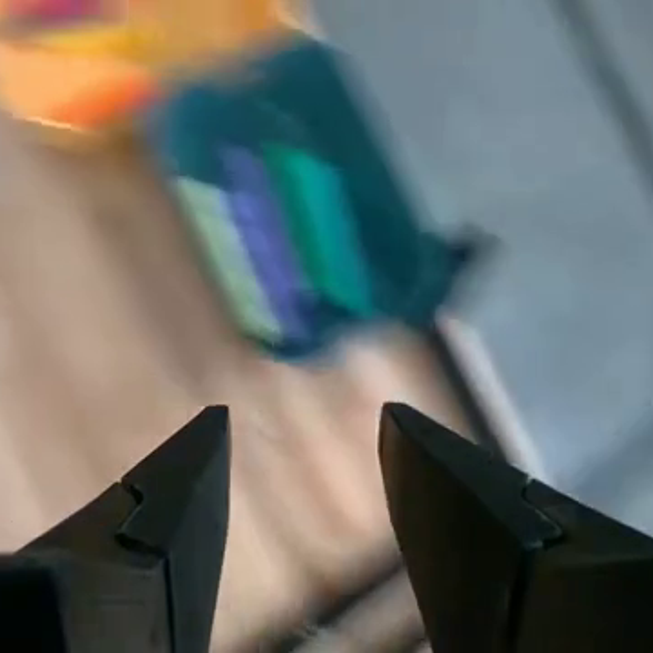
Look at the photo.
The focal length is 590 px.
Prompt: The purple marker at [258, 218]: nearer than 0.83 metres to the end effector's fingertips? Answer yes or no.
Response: Yes

